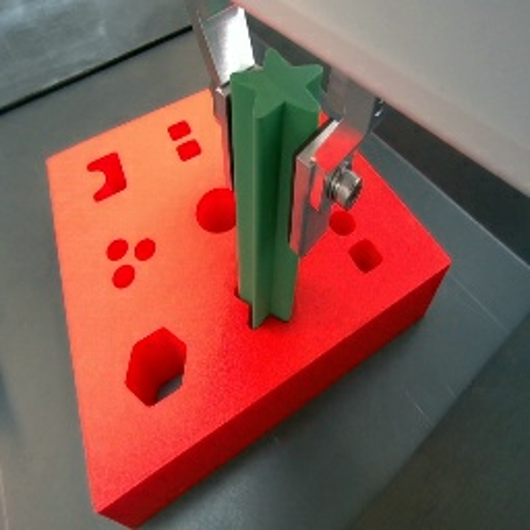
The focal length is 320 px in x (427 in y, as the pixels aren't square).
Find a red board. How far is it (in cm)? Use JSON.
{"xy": [145, 245], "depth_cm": 22.6}
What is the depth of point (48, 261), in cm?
28.9
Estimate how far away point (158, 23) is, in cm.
46.3
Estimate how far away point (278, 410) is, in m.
0.20
